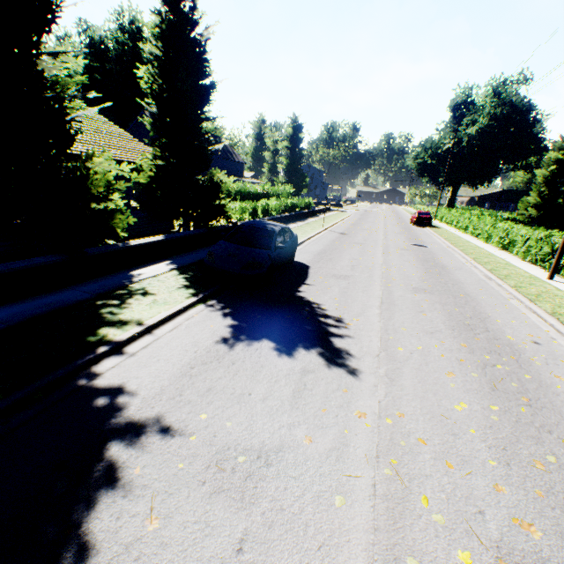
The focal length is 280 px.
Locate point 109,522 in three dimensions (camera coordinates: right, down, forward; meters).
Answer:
(-1.52, 2.11, 2.48)

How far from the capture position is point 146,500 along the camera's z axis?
267 cm

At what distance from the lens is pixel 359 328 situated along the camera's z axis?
6449mm

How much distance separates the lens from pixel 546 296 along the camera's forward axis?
9.66 metres

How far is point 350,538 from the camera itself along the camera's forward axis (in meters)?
2.51

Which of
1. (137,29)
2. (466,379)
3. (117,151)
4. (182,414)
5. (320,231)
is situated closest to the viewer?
(182,414)

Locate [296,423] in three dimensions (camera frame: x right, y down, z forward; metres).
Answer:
(0.19, 1.85, 3.69)

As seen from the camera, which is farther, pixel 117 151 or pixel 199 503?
pixel 117 151

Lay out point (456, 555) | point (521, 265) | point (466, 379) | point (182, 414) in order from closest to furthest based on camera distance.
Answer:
1. point (456, 555)
2. point (182, 414)
3. point (466, 379)
4. point (521, 265)

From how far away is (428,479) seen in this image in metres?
3.09

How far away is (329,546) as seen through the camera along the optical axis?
2.43 metres

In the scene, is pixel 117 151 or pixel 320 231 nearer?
pixel 117 151

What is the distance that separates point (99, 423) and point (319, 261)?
10.0 meters

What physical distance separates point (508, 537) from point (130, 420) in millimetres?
4141

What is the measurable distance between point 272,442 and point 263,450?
158mm

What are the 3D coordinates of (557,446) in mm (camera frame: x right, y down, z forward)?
(3593, 2145, 3680)

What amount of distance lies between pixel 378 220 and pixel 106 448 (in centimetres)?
3580

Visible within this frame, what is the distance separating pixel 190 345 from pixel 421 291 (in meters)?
7.66

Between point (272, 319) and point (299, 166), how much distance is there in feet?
184

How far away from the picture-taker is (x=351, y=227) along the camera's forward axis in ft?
83.2

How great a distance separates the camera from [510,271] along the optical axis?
42.3ft

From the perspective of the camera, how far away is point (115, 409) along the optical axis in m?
3.69

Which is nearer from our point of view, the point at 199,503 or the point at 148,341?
the point at 199,503
